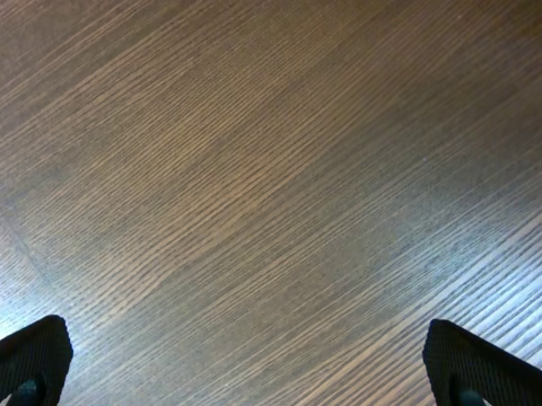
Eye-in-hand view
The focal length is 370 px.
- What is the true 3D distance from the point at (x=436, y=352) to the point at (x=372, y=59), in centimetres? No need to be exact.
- 21 centimetres
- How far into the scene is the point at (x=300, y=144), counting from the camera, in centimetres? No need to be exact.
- 25 centimetres
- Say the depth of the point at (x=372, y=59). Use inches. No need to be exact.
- 10 inches
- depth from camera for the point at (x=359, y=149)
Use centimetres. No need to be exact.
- 25 centimetres
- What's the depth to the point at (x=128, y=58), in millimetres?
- 241 millimetres
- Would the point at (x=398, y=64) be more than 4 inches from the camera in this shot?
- Yes
